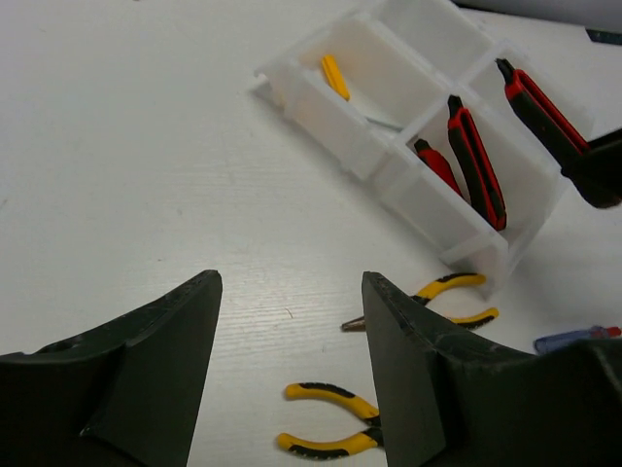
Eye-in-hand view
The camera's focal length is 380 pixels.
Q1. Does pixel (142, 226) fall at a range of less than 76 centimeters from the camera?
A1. Yes

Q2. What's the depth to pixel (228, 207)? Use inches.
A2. 15.2

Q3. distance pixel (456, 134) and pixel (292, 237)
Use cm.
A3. 20.0

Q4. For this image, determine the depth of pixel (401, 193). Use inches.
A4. 15.5

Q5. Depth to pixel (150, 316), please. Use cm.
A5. 9.7

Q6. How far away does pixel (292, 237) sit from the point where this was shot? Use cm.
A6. 38.8

